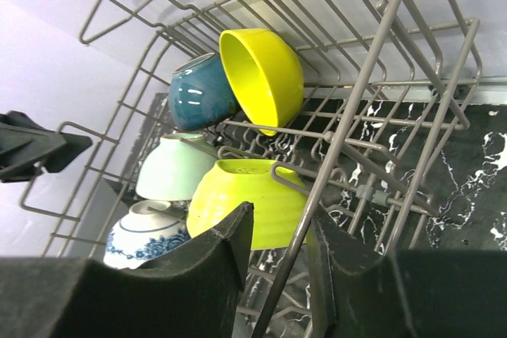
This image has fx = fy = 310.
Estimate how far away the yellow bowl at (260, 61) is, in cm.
27.7
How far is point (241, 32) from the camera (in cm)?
26.9
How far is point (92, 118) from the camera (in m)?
0.763
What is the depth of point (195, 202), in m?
0.220
